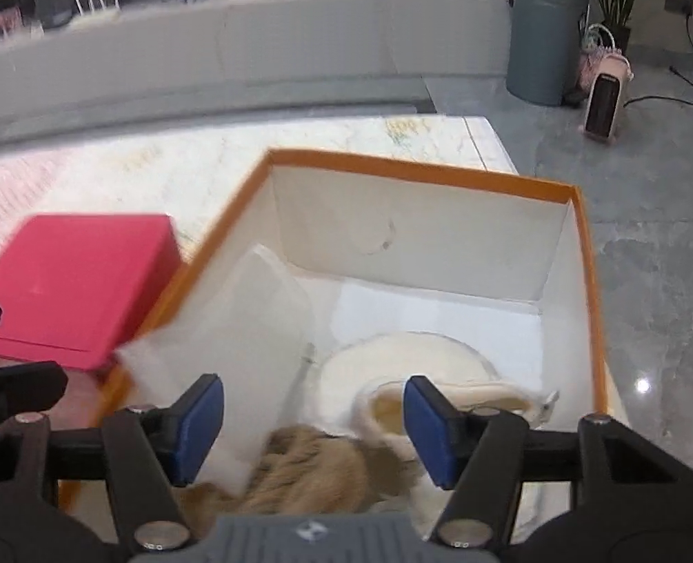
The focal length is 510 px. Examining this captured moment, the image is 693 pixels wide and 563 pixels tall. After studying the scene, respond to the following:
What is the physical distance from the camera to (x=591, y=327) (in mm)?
227

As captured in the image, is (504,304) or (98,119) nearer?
(504,304)

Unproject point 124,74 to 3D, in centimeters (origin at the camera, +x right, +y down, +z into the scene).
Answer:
(-77.1, -72.2, 159.0)

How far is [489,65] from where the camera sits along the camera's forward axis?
5.326 ft

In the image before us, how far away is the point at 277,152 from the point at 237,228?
0.07 meters

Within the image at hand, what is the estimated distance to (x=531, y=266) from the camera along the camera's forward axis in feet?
1.13

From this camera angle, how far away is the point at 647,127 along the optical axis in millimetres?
1413

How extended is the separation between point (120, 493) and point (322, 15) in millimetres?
1687

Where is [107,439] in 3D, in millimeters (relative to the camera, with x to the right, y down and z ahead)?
(-42, 29, 82)

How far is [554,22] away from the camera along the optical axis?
1.31 meters

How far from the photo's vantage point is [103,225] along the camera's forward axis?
0.928 feet

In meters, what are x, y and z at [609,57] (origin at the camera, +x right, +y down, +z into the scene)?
(0.766, -0.631, 1.248)

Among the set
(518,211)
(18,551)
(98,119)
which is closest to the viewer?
(18,551)

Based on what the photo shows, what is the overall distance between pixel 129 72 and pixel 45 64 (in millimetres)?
337

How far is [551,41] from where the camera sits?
4.437 ft

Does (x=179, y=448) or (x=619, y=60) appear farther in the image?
(x=619, y=60)

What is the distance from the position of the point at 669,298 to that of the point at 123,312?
40.33 inches

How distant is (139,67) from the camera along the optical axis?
157.9 centimetres

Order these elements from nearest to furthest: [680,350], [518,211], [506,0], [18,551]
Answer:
[18,551] → [518,211] → [680,350] → [506,0]

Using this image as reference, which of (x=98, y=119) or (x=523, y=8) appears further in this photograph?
(x=98, y=119)

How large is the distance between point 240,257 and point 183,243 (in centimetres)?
16.4

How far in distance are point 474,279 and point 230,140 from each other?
0.35 m

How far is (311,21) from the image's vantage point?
59.66 inches
